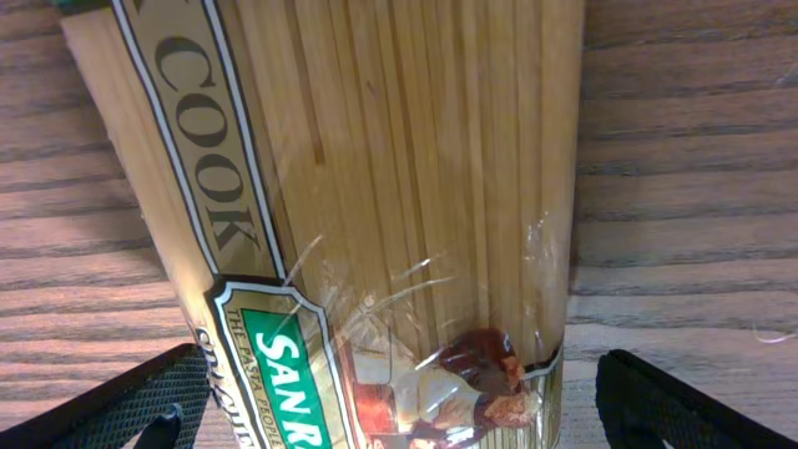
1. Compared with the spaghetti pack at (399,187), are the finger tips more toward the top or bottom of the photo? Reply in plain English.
The finger tips are nearer the bottom of the photo than the spaghetti pack at (399,187).
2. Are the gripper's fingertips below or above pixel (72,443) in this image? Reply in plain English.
The gripper's fingertips appear above pixel (72,443) in the image.
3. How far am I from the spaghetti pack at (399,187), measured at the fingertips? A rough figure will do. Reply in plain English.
The separation between the fingertips and the spaghetti pack at (399,187) measures 5 cm.
